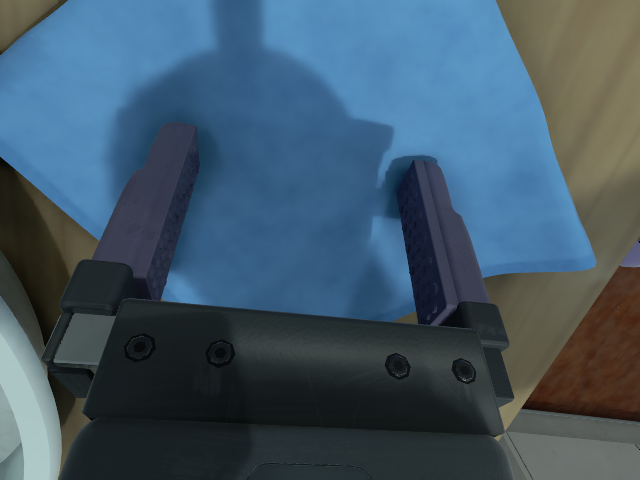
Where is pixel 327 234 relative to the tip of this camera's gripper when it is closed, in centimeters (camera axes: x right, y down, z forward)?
(0.8, 2.4, 1.2)

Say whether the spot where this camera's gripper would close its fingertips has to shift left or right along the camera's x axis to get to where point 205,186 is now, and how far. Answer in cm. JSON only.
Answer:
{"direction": "left", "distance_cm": 3.4}

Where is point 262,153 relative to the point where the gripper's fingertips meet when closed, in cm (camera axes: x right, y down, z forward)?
(-1.4, -0.2, -0.4)

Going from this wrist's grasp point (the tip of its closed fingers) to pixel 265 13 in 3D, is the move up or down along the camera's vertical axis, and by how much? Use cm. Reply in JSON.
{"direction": "up", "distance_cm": 3.6}

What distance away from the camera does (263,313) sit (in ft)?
0.232

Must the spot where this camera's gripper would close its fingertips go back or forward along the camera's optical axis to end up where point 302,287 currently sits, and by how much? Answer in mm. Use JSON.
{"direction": "forward", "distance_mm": 22}

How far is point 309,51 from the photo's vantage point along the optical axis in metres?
0.111

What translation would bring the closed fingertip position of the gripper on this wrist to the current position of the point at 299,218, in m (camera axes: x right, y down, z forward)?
(-0.002, 0.018, 0.008)

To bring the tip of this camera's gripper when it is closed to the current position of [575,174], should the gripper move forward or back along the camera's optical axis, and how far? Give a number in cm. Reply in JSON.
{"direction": "forward", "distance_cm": 1.9}

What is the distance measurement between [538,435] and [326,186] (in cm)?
143.2

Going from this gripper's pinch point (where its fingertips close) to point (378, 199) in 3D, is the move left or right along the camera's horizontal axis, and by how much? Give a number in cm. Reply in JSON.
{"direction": "right", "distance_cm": 2.6}

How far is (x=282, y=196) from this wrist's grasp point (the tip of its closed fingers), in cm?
1.4

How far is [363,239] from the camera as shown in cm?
14.2

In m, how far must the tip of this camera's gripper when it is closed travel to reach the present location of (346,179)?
0.015

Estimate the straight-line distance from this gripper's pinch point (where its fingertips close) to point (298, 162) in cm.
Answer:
0.3

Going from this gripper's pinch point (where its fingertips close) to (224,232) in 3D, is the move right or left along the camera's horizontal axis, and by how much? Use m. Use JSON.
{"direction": "left", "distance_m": 0.029}

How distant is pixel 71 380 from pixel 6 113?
86 mm

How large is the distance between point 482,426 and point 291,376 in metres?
0.034

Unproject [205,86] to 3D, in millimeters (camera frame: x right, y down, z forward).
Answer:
(-34, -45, 113)

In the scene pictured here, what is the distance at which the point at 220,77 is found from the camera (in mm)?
112
